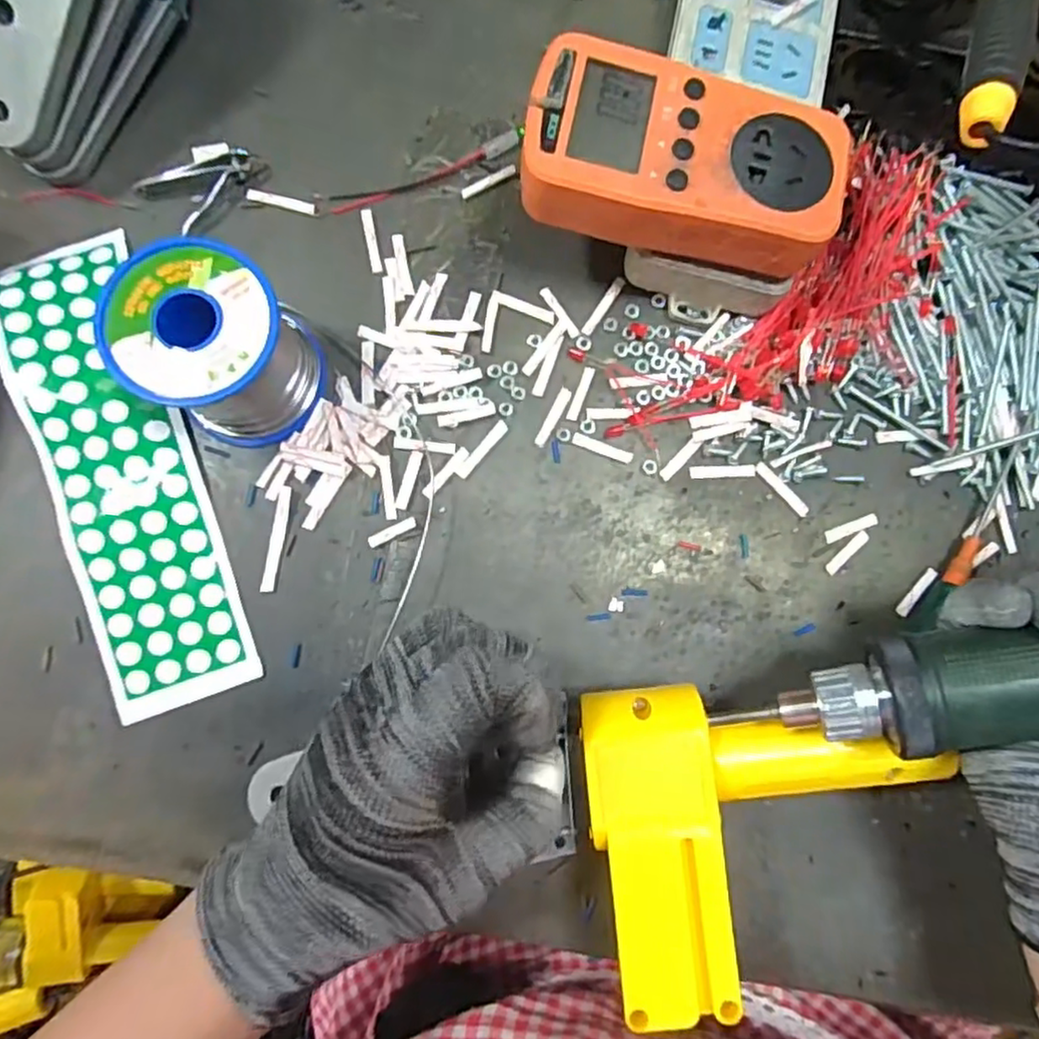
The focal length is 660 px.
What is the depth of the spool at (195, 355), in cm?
27.8
